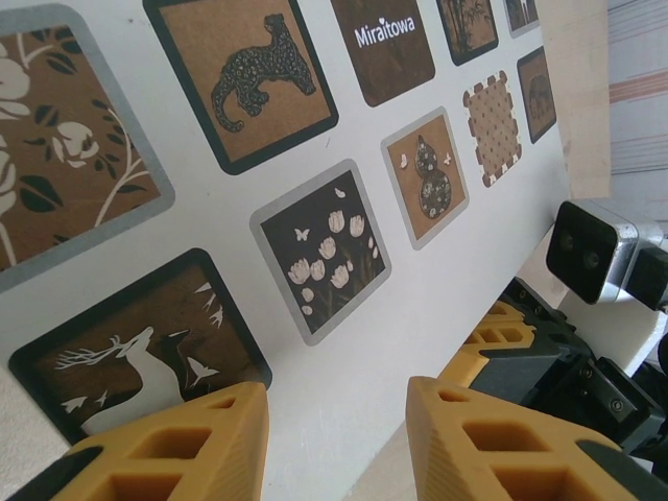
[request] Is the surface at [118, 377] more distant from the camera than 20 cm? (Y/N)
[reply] N
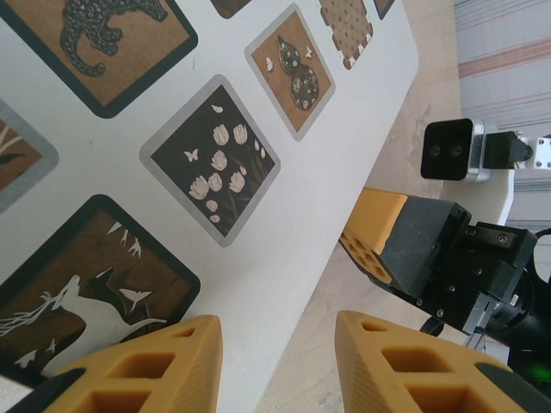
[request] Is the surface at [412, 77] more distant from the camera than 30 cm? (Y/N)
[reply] N
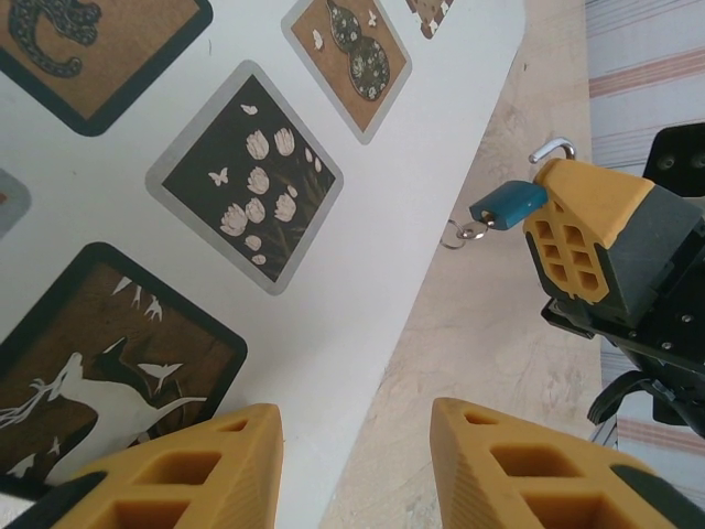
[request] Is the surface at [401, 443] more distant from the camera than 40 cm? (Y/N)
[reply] N
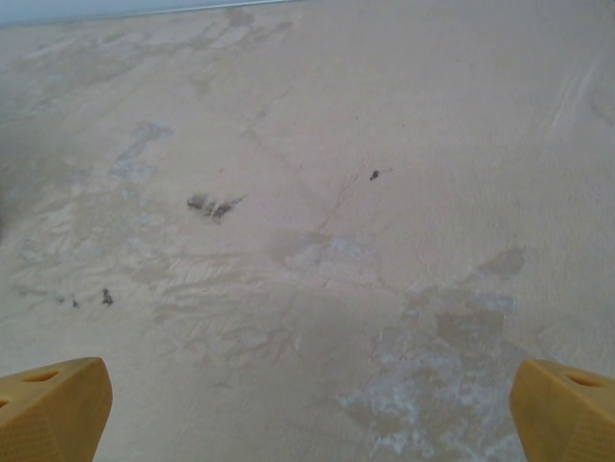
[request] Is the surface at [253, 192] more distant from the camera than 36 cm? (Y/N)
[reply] N
